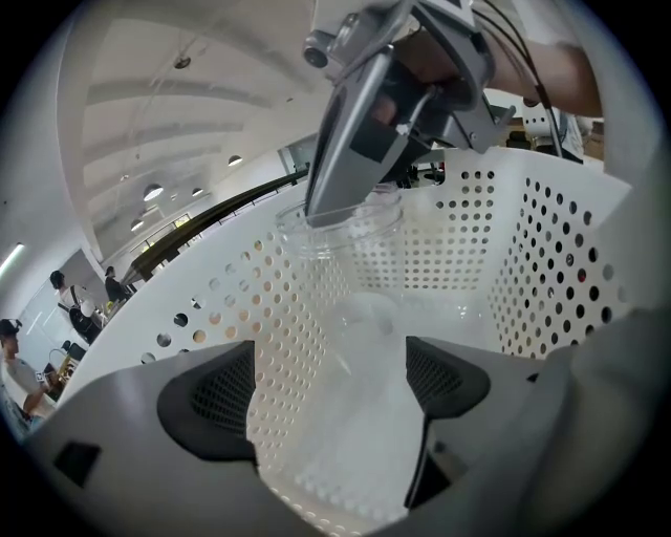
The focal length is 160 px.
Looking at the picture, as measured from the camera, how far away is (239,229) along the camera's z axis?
0.120m

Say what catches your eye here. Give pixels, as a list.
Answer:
- cup [342, 235]

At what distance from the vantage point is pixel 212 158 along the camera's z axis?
4381mm

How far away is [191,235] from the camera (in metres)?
0.596

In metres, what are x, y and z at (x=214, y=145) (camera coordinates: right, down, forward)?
(-4.053, -4.101, 3.818)

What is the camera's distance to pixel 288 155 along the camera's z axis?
15.977 feet

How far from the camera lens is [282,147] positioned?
4472 mm

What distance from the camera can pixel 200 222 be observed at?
25.01 inches

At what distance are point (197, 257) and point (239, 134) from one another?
6.895m

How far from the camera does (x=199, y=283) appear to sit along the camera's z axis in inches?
3.66

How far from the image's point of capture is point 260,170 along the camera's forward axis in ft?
16.413

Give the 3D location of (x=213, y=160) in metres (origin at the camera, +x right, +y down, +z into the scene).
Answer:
(-4.631, -4.038, 4.544)

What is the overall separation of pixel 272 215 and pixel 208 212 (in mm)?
828

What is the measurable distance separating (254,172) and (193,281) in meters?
6.688
